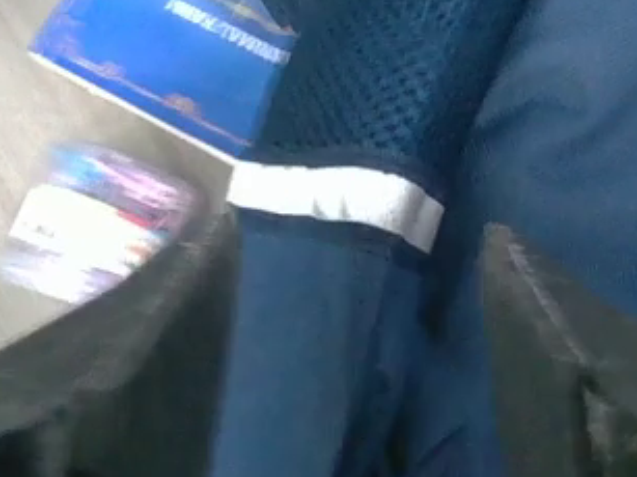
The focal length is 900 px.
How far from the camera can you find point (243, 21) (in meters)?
0.370

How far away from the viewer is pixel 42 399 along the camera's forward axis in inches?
3.07

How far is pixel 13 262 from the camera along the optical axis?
31.8 centimetres

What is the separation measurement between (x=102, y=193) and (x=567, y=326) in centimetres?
24.7

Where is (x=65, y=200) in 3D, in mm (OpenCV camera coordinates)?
(-87, -14, 318)

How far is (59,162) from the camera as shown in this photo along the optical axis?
33.2 centimetres

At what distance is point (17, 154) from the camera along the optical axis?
383 mm

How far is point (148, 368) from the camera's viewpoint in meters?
0.095

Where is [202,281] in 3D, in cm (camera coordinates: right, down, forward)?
(-1.5, 0.5, 12.2)

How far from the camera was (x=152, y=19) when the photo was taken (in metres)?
0.376

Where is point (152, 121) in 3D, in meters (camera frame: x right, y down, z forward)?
(-0.069, -0.050, 0.377)

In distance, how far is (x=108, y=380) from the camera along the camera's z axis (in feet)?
0.275

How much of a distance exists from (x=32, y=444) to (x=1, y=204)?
0.336m

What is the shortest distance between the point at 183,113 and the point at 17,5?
9.8 cm

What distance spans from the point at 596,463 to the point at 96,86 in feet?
1.081

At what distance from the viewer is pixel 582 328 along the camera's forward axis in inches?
3.81
